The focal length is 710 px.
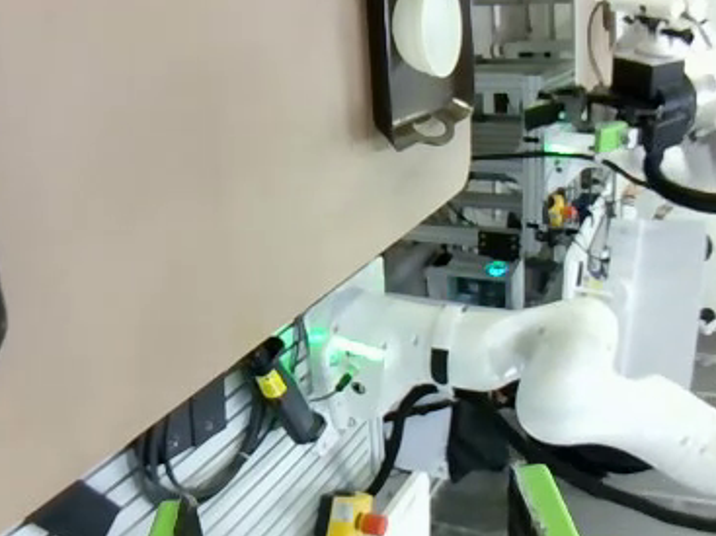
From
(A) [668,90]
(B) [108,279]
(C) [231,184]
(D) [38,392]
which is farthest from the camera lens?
(A) [668,90]

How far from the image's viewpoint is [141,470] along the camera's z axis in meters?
0.70

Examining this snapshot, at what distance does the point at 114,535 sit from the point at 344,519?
1.657 feet

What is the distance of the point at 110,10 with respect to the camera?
15.63 inches

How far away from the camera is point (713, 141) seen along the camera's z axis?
0.73 m

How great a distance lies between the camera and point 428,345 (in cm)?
98.8

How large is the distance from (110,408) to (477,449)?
2.76 metres

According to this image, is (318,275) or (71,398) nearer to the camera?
(71,398)

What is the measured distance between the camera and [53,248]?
1.268 feet

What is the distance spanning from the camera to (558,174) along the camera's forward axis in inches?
111.34

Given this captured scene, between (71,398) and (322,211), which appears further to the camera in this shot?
(322,211)

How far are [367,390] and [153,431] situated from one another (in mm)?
445

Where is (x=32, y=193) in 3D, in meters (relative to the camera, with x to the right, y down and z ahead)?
(-0.183, -0.041, 0.367)

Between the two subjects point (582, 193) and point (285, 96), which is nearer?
point (285, 96)

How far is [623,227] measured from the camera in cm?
315.7

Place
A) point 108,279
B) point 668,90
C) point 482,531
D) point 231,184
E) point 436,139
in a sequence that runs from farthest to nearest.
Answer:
1. point 482,531
2. point 436,139
3. point 668,90
4. point 231,184
5. point 108,279

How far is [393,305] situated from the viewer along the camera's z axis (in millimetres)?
1029

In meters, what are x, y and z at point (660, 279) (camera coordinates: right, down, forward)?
(1.426, 0.063, 3.133)

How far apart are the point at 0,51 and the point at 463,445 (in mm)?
2868

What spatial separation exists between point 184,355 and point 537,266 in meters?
2.70

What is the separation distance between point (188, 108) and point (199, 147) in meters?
0.03

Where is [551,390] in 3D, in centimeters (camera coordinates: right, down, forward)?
(23.7, 15.1, 83.8)

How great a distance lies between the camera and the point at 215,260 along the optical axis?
53.2 cm
